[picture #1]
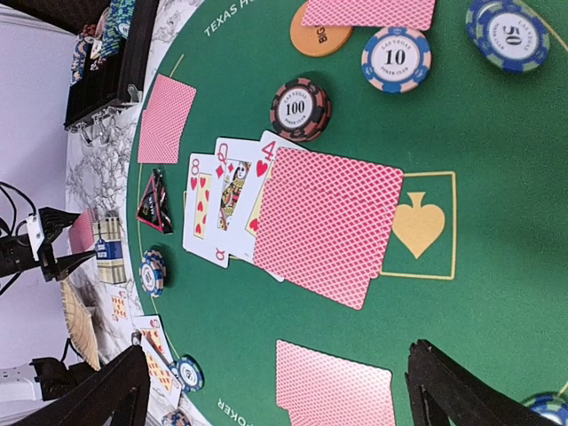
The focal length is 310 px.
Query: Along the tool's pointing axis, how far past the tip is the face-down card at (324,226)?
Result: approximately 4.0 inches
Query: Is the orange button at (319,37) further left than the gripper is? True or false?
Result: false
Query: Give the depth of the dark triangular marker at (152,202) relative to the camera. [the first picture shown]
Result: approximately 11.5 inches
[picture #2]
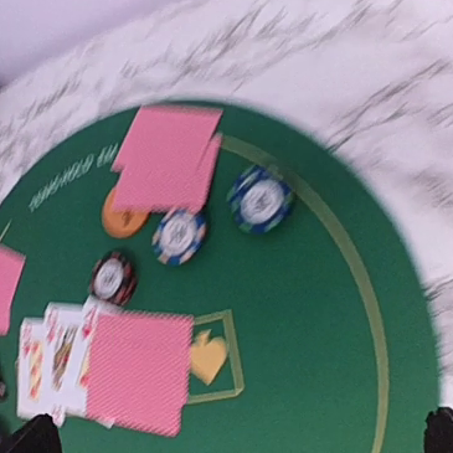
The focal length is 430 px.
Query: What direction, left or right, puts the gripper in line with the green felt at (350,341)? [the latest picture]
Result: right
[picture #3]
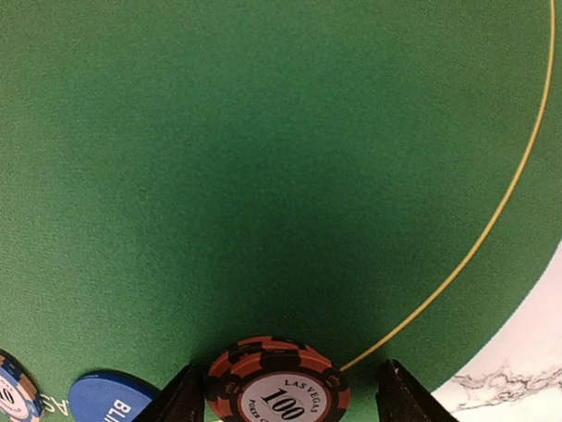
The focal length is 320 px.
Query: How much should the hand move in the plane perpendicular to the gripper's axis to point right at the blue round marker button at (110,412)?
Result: left by 2.6 inches and down by 0.6 inches
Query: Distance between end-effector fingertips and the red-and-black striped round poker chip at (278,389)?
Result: approximately 0.5 inches
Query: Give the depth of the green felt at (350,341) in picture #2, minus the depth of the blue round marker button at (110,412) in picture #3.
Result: 6.4 inches
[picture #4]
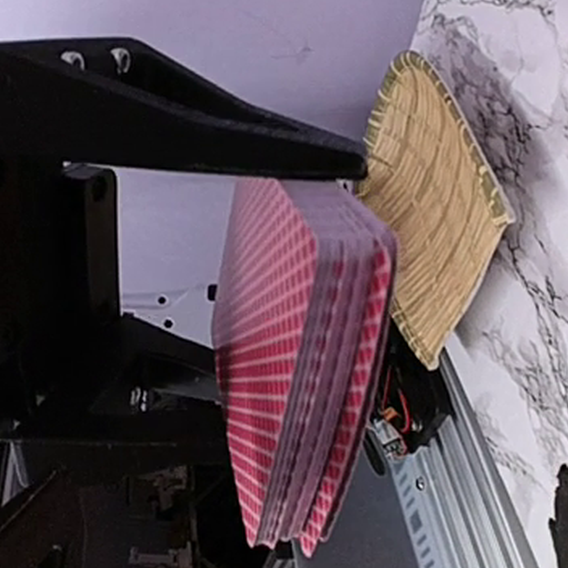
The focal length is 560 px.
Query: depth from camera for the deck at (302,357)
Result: approximately 3.1 inches
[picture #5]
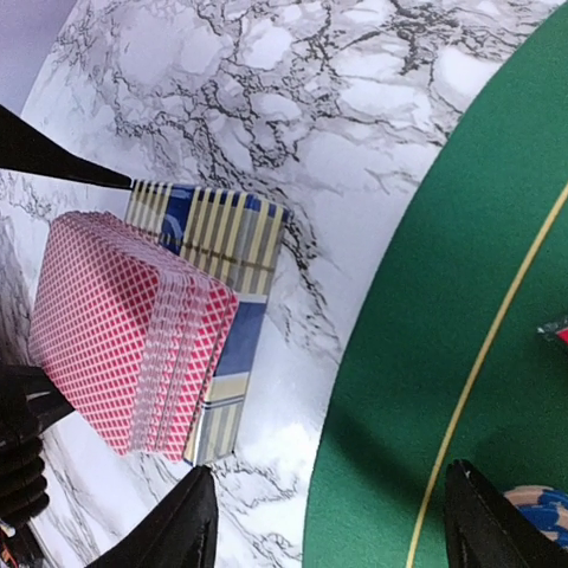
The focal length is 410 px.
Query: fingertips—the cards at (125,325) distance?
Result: approximately 3.0 inches
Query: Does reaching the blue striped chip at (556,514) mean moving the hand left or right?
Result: right
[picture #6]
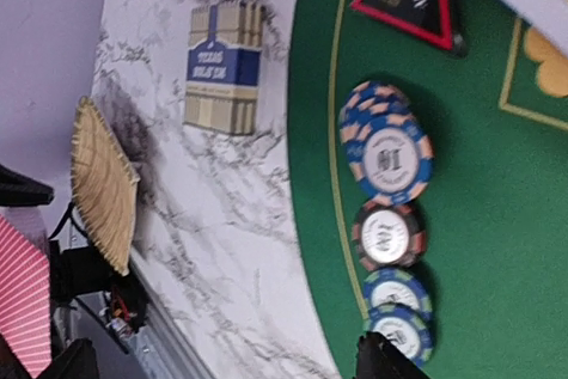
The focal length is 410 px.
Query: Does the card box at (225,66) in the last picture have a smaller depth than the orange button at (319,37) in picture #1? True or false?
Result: false
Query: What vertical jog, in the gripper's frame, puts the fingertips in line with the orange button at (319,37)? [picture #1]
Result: up by 4.4 inches
